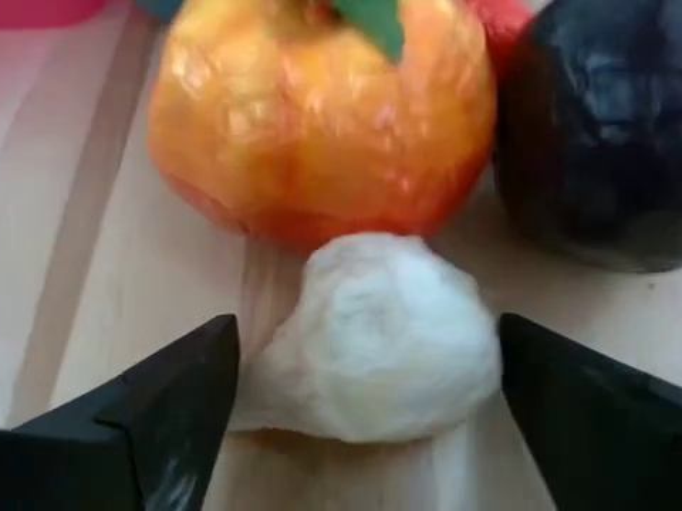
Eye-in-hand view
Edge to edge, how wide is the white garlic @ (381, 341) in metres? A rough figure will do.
about 0.04 m

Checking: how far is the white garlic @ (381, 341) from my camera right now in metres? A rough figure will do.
about 0.08 m

